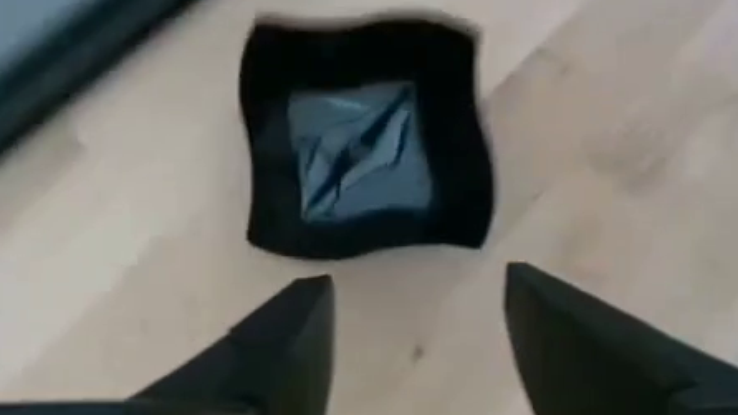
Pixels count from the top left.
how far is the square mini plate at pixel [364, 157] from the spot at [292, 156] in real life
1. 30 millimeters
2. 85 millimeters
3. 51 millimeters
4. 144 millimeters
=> 1
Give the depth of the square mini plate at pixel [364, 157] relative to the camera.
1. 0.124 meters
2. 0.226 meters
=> 2
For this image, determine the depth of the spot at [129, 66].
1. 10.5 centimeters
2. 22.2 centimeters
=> 2
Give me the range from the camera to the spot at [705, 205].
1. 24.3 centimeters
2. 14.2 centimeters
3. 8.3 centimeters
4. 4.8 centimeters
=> 1
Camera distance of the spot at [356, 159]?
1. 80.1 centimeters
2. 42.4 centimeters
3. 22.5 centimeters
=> 3
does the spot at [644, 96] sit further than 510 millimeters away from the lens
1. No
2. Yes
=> 1
